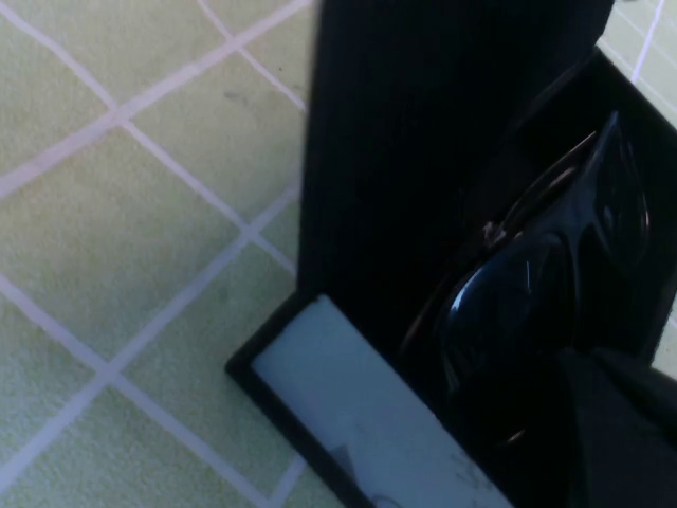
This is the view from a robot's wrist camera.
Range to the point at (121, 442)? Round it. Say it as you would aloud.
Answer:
eleven centimetres
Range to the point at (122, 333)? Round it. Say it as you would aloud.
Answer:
twelve centimetres
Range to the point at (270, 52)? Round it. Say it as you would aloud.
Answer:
nineteen centimetres
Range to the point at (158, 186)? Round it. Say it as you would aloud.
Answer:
fourteen centimetres
